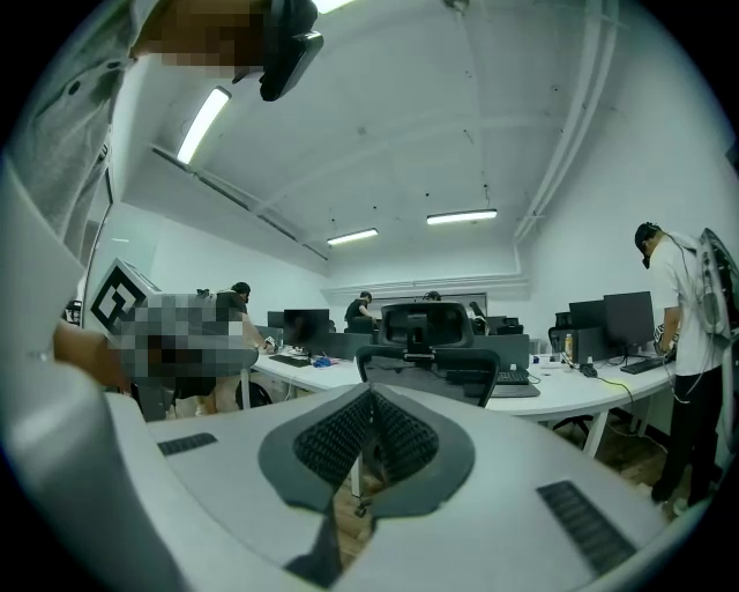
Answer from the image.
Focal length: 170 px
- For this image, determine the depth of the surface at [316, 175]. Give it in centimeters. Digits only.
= 245.3
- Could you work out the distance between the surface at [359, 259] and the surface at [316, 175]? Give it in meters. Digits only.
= 2.710
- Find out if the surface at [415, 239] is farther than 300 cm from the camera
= yes
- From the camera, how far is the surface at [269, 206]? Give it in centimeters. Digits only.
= 313.8
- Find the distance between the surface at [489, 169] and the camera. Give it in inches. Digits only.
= 84.6
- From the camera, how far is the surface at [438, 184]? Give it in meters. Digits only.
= 2.702
